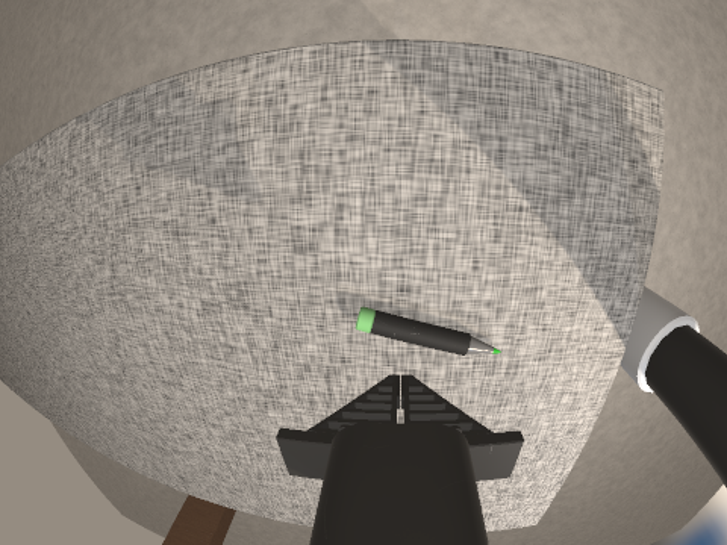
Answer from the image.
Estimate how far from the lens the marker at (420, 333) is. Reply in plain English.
The image puts the marker at (420, 333) at a depth of 22.2 centimetres.

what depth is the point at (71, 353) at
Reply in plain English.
Looking through the camera, the point at (71, 353) is about 33.9 centimetres away.

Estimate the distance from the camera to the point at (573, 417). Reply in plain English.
From the lens, the point at (573, 417) is about 25.2 centimetres away.

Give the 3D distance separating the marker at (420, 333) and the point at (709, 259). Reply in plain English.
The vector from the marker at (420, 333) to the point at (709, 259) has a length of 181.7 centimetres.

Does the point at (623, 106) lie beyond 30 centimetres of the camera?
No.

